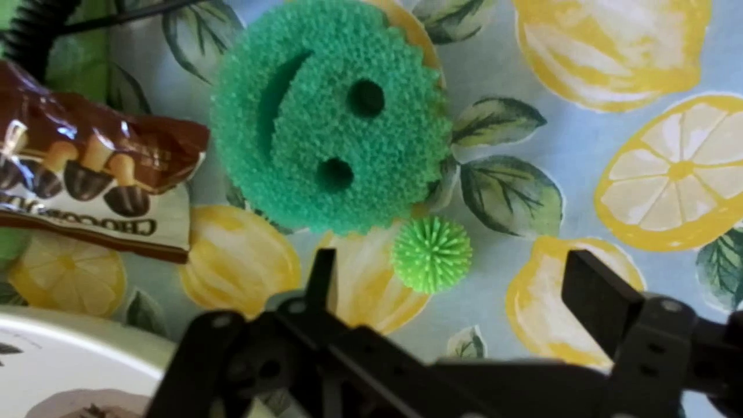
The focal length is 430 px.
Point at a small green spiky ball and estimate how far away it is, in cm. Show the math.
Location: (432, 254)
Edges: (394, 240), (467, 269)
Span in pixels = sqrt((467 - 394)^2 + (269 - 240)^2) = 79 px
Real span: about 3.7 cm
Depth = focal length * real span / span in pixels = 430 * 3.7 / 79 = 20.1 cm
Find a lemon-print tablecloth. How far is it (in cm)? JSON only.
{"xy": [574, 157], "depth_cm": 20.0}
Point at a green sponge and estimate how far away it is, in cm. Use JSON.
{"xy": [316, 125], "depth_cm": 17.1}
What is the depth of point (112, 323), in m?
0.208
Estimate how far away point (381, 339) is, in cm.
9.3
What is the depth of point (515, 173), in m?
0.206
